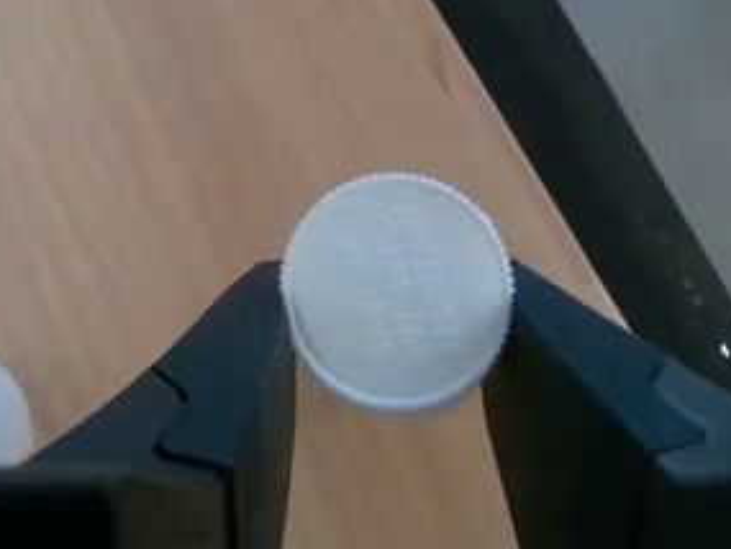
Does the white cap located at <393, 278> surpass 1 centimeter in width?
yes

